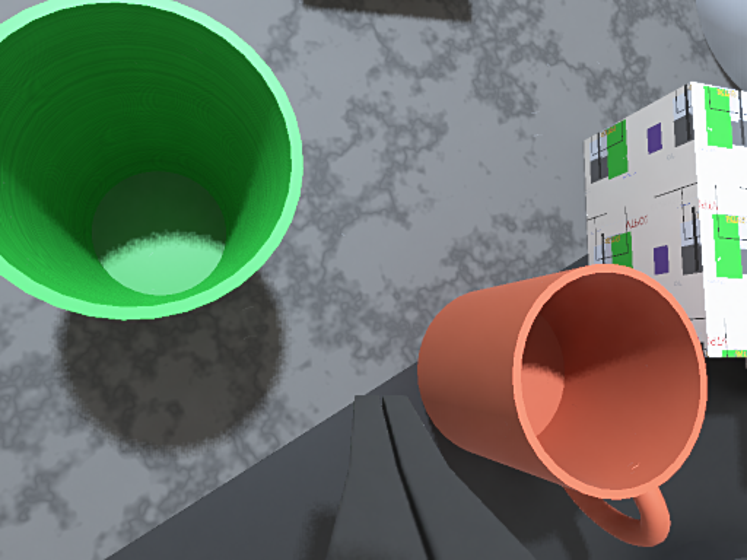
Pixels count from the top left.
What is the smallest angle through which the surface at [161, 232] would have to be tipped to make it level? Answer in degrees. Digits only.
0
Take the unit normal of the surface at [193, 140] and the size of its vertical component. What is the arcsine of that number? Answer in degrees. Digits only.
7
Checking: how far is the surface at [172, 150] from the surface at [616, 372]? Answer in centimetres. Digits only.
20.6
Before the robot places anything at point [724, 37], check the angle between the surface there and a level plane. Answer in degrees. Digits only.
83
